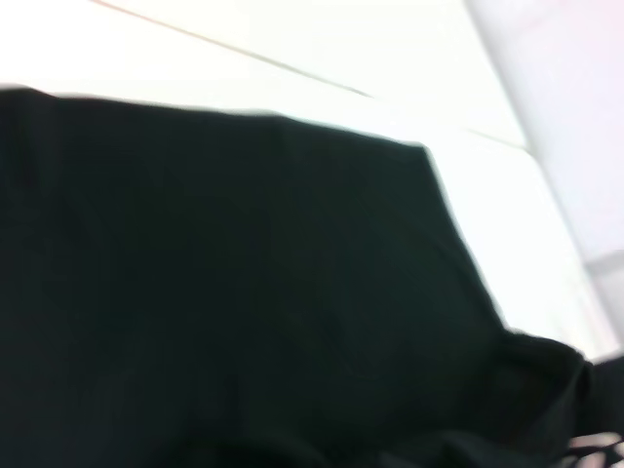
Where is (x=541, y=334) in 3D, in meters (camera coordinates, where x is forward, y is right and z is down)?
(0.656, 0.259, 0.107)

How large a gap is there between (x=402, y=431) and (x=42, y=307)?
0.826ft

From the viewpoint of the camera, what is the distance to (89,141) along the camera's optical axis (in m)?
0.32

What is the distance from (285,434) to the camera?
12.95 inches

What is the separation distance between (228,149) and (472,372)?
0.28 meters

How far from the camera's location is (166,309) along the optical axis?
1.004ft

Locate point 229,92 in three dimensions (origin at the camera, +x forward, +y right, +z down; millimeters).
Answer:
(430, -55, -105)

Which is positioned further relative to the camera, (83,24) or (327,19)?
(327,19)

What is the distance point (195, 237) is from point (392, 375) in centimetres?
17.8

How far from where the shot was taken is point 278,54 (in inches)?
19.59

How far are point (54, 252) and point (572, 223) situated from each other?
839 millimetres

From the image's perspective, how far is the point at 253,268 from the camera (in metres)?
0.36

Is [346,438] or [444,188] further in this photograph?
[444,188]

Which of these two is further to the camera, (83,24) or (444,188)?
(444,188)

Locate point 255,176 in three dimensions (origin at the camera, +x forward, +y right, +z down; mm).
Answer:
(401, -34, -41)

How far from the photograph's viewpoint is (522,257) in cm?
71.3

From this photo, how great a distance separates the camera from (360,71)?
59.7cm

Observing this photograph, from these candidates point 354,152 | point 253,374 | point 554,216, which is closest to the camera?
point 253,374

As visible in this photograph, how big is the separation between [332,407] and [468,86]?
0.59 meters

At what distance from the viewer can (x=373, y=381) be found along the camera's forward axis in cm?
40.2

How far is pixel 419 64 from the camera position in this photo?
0.72 metres

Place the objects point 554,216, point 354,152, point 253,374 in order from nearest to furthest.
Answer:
point 253,374 < point 354,152 < point 554,216

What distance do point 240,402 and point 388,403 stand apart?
0.13 metres
